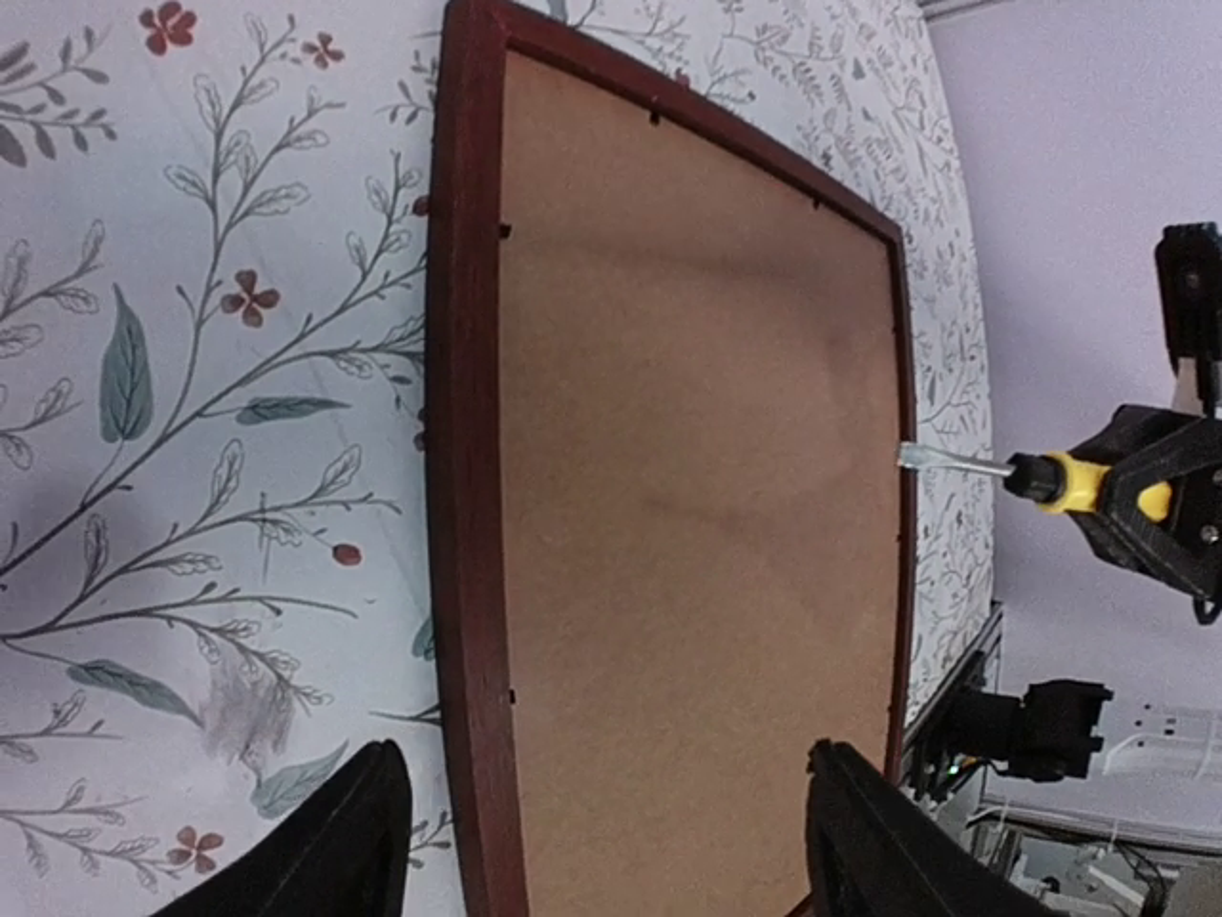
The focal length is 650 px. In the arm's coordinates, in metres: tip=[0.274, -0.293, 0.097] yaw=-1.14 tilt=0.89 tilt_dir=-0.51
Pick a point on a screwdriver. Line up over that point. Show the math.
Screwdriver: pixel (1058, 482)
Going straight down, the gripper lands at: (362, 654)
Error right in the image: about 0.140 m
Error up in the image: about 0.044 m
Image right, in the arm's axes = (cos(yaw), sin(yaw)) = (cos(-1.14), sin(-1.14)) = (0.418, -0.909)
Image up, in the arm's axes = (-sin(yaw), cos(yaw)) = (0.909, 0.418)
Move = error right * image right + error up * image up = 0.140 * (0.418, -0.909) + 0.044 * (0.909, 0.418) = (0.099, -0.109) m
Goal = tip + move = (0.274, -0.293) + (0.099, -0.109) = (0.373, -0.402) m
Distance to move = sqrt(0.099^2 + (-0.109)^2) = 0.147 m
Lined up before the move (within 0.02 m)? 0.147 >= 0.02, so no
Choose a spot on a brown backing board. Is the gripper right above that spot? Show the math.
Brown backing board: pixel (753, 535)
Going straight down, the gripper lands at: (362, 654)
Error right in the image: about 0.166 m
Error up in the image: about 0.022 m
Image right, in the arm's axes = (cos(yaw), sin(yaw)) = (cos(-1.14), sin(-1.14)) = (0.418, -0.909)
Image up, in the arm's axes = (-sin(yaw), cos(yaw)) = (0.909, 0.418)
Move = error right * image right + error up * image up = 0.166 * (0.418, -0.909) + 0.022 * (0.909, 0.418) = (0.089, -0.142) m
Goal = tip + move = (0.274, -0.293) + (0.089, -0.142) = (0.363, -0.435) m
Distance to move = sqrt(0.089^2 + (-0.142)^2) = 0.168 m
Lined up (within 0.02 m)? 0.168 >= 0.02, so no
